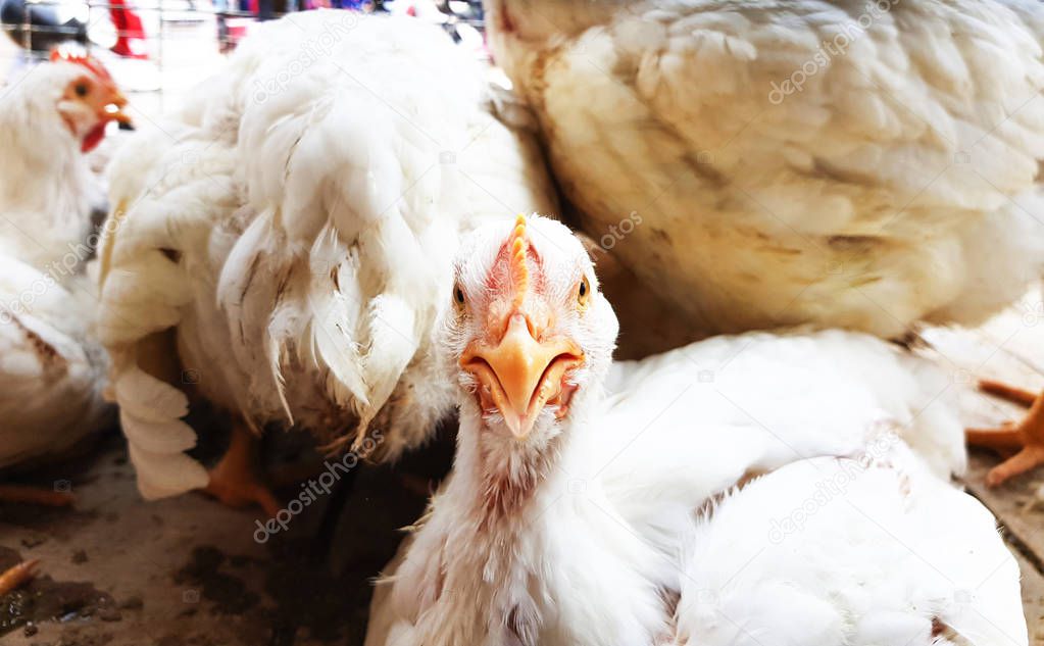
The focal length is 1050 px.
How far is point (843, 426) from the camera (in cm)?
58.0
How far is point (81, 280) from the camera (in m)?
0.79
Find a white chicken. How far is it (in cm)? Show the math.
Position in the image: (302, 241)
Edge pixels: (139, 488), (440, 33)
Apparent size = √((440 - 139)² + (488 - 33)²) = 546 px
Physical size ≈ 32.0 cm
Depth = focal length · physical size / apparent size = 1050 · 32.0 / 546 = 61.5 cm
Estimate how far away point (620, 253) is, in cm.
72.7
